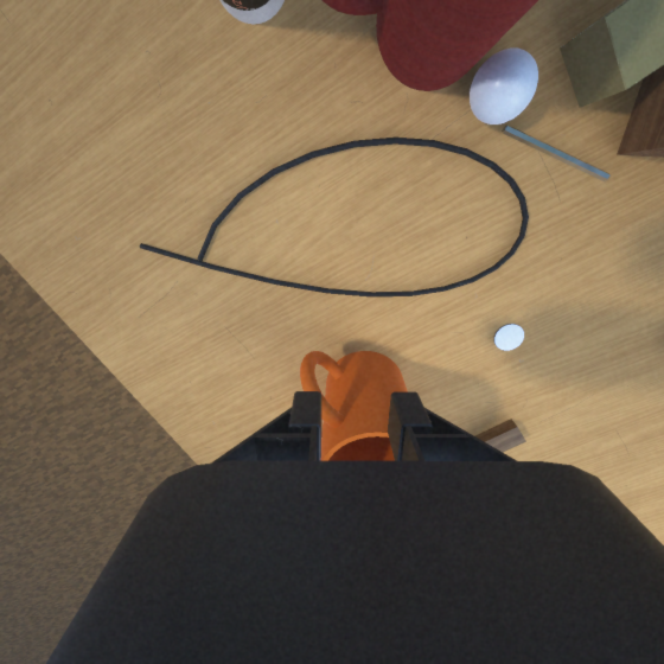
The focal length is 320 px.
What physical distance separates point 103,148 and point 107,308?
0.119 metres

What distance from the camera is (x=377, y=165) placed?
0.712 feet

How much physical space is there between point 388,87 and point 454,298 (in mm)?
151

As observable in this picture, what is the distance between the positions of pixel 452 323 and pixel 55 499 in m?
2.106

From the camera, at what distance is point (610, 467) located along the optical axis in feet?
1.030

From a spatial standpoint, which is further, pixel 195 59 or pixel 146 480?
pixel 146 480

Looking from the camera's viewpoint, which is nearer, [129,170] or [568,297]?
[129,170]

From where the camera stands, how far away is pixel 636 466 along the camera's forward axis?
1.025 ft

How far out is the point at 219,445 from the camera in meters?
0.316

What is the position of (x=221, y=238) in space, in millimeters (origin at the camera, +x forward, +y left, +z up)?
(239, 83, 70)

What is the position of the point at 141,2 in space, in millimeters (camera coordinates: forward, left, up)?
(187, 112, 194)

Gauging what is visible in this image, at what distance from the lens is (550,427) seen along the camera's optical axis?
0.975ft

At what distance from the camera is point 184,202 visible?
229 mm

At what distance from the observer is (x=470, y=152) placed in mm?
209

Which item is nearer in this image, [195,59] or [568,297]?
[195,59]

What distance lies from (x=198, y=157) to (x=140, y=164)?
0.137 feet

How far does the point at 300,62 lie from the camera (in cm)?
19.6
